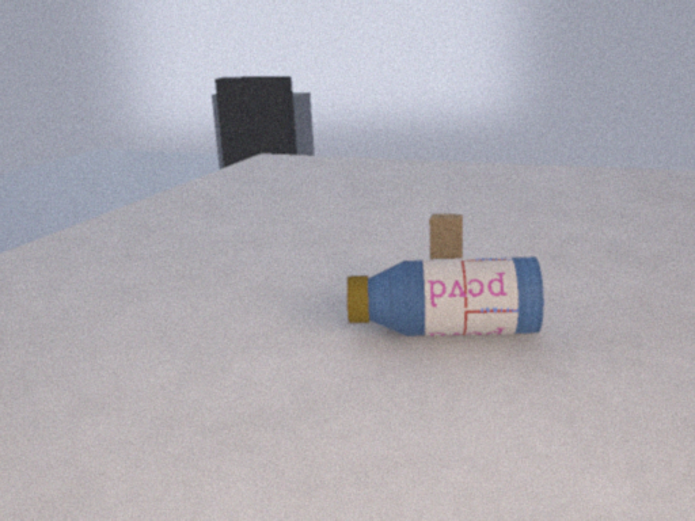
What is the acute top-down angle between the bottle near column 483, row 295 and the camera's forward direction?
around 86°
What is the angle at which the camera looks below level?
around 19°
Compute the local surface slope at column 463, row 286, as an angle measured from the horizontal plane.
around 53°
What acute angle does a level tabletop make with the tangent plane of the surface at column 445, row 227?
around 89°
